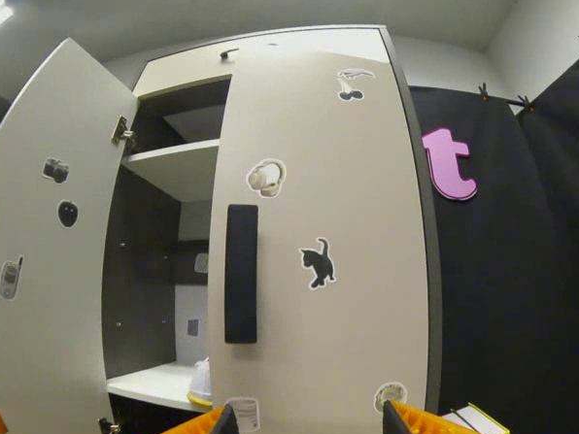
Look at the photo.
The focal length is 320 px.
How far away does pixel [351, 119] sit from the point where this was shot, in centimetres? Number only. 42.9
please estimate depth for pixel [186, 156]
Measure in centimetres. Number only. 54.5
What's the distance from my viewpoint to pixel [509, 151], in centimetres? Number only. 84.9
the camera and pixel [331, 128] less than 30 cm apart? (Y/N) N
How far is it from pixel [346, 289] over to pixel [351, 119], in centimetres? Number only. 27.3
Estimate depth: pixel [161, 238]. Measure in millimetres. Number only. 671
